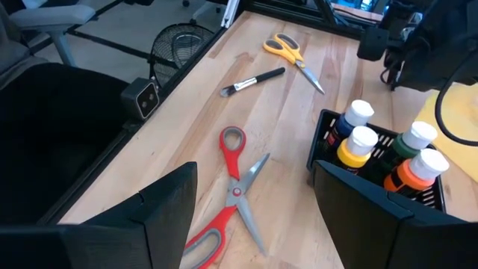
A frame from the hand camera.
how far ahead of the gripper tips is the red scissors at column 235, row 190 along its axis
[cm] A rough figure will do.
The forward offset of the red scissors at column 235, row 190 from the gripper's fingertips along the gripper's pointing direction is 17 centimetres.
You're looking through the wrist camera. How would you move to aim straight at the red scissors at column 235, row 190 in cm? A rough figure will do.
The sideways and vertical offset from the gripper's axis to the red scissors at column 235, row 190 is 1 centimetre left and 12 centimetres down.
